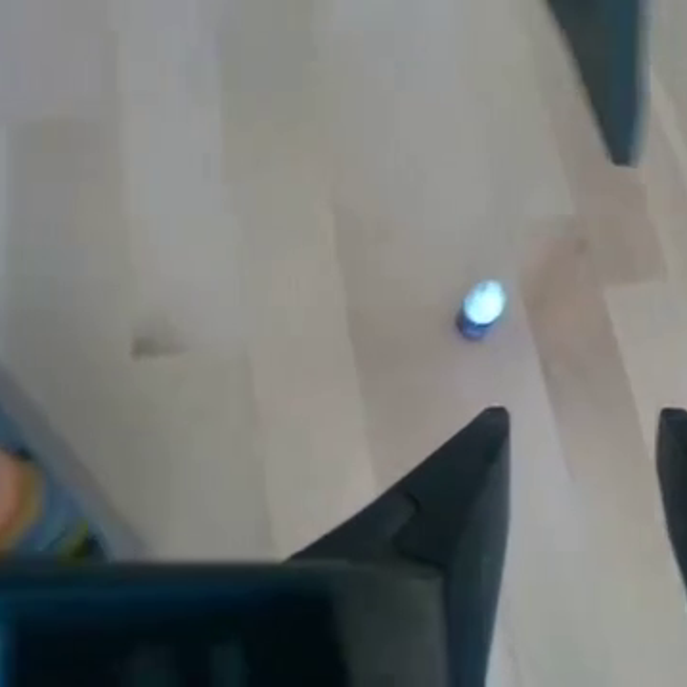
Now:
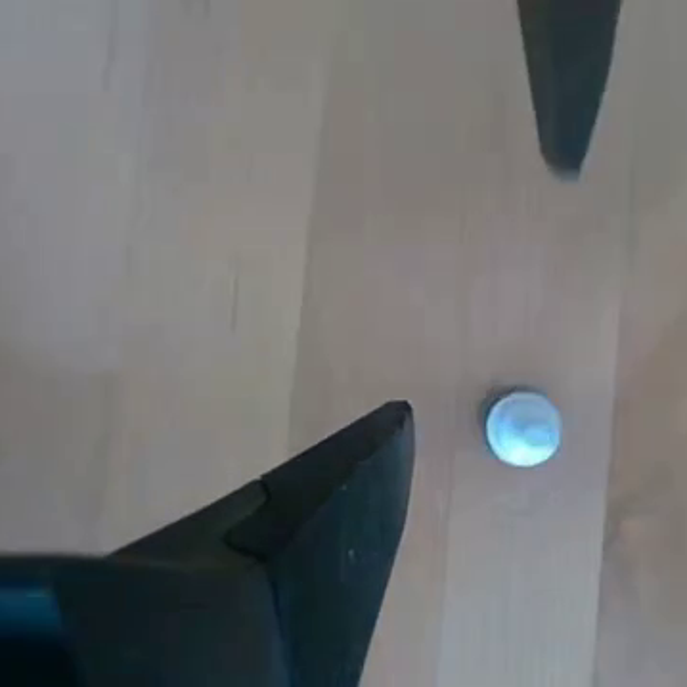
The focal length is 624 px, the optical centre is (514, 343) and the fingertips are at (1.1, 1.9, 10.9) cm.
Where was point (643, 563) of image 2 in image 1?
[564, 367]
